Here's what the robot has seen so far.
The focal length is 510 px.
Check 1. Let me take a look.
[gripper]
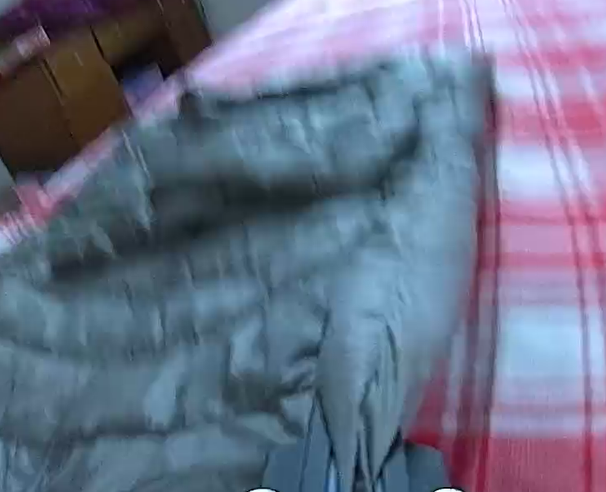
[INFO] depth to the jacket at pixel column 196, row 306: 29.2 centimeters
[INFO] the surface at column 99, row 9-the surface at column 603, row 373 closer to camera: the surface at column 603, row 373
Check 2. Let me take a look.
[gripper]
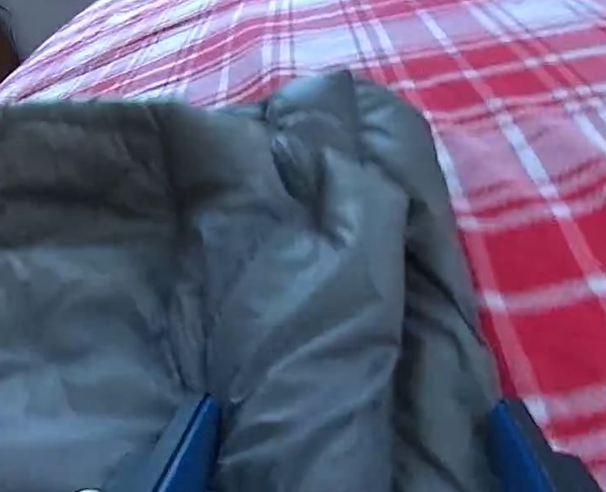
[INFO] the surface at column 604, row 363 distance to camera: 12.9 centimeters
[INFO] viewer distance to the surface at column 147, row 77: 43.8 centimeters
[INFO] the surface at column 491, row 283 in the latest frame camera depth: 16.4 centimeters
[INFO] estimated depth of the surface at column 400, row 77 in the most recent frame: 28.8 centimeters
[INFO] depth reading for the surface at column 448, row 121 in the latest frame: 24.1 centimeters
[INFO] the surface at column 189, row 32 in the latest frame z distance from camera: 51.7 centimeters
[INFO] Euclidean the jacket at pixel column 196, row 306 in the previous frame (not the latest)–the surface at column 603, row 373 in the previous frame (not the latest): 22.0 centimeters
